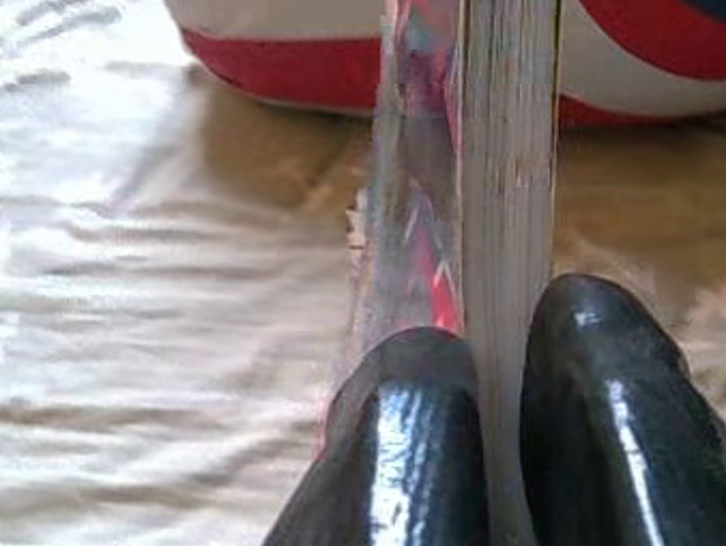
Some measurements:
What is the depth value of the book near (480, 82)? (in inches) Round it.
roughly 4 inches
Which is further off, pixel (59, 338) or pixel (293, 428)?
pixel (59, 338)
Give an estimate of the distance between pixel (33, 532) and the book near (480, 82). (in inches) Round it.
roughly 18 inches
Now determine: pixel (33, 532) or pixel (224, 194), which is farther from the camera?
pixel (224, 194)
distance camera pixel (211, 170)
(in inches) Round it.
roughly 29 inches
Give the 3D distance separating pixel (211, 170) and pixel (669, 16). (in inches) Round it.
roughly 15 inches
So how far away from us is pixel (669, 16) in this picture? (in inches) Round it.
roughly 22 inches
